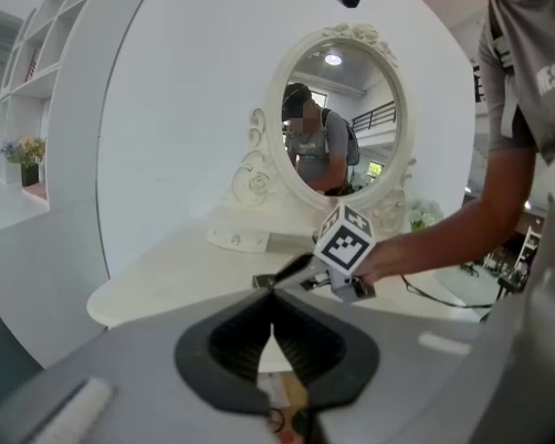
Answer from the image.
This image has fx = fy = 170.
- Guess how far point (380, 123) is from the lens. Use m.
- approximately 0.515 metres
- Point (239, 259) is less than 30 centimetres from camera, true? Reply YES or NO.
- NO
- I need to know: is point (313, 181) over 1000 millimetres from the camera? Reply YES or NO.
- NO
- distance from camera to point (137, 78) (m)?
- approximately 0.373 metres
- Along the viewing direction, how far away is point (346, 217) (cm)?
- approximately 22.9 centimetres
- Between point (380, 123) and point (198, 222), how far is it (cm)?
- approximately 77.5 centimetres
